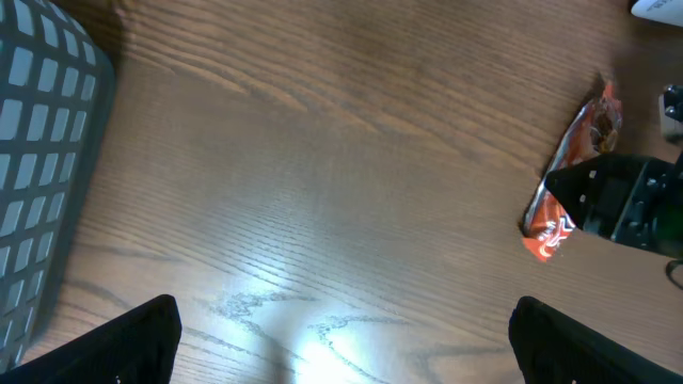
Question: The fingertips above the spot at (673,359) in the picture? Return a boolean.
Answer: True.

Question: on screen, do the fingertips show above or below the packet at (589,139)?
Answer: In the photo, the fingertips are below the packet at (589,139).

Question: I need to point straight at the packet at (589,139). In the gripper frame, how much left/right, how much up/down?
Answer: Move the gripper 10.0 inches right and 1.4 inches down.

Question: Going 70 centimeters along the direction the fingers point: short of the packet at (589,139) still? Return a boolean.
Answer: False

